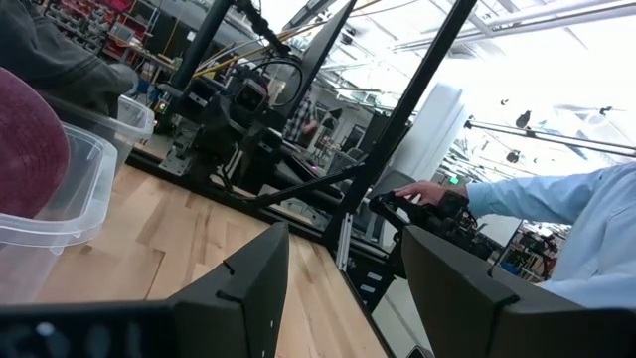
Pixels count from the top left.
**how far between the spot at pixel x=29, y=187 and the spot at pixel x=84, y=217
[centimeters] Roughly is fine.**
13

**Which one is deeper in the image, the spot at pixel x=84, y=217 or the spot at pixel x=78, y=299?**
spot at pixel x=78, y=299

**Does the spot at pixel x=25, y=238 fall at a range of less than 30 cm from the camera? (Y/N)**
Y

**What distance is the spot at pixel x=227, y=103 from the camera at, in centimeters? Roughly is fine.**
57

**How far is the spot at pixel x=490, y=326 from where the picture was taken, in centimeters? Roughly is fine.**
6

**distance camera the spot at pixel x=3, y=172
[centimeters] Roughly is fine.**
26

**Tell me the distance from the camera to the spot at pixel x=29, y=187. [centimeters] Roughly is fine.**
27

